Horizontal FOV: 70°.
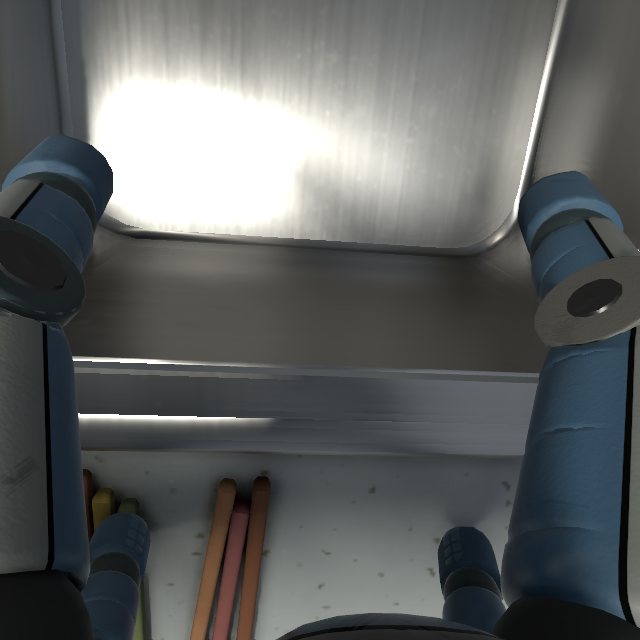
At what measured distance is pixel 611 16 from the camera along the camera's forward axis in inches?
10.58

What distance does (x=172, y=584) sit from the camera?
0.20 metres

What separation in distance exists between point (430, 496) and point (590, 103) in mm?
258

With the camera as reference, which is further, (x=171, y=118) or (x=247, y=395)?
(x=171, y=118)

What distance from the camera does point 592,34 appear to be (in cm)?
28.4

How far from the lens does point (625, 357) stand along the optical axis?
6.3cm

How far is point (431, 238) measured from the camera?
1.165 feet

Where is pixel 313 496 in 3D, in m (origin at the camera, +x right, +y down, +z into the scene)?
(-0.003, 0.076, 0.195)

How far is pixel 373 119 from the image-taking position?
1.062 feet

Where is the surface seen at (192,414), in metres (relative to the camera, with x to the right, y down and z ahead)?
(-0.049, 0.036, 0.175)

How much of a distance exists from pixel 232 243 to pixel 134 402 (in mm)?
191

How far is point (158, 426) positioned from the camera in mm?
174

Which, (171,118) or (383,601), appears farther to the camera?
(171,118)

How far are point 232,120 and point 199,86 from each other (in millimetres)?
30

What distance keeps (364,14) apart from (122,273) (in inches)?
9.07

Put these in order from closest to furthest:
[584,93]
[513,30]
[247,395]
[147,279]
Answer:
1. [247,395]
2. [147,279]
3. [584,93]
4. [513,30]

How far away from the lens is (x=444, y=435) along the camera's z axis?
185 mm

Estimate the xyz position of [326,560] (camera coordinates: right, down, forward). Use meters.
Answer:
(0.003, 0.110, 0.207)

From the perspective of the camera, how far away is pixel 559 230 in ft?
0.32

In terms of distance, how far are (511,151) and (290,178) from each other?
16.5cm

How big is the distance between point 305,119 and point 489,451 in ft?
0.82

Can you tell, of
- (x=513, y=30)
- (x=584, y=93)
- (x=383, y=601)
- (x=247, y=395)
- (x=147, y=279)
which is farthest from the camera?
(x=513, y=30)
